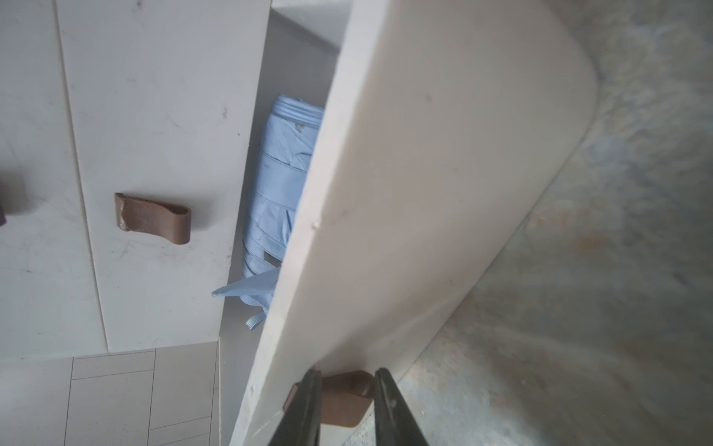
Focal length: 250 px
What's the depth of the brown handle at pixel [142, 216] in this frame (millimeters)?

144 millimeters from the camera.

